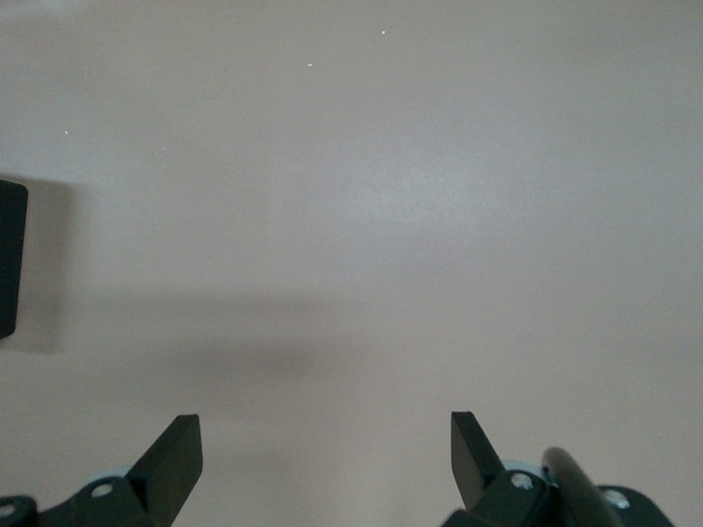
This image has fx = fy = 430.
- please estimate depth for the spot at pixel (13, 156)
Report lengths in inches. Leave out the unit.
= 23.9
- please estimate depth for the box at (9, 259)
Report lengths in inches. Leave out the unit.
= 23.0
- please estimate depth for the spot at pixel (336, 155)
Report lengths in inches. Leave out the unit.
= 24.1
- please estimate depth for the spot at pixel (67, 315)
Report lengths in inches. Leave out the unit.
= 24.6
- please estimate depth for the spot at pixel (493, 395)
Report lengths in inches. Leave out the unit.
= 25.1
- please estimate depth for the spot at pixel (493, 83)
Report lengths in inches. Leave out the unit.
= 23.8
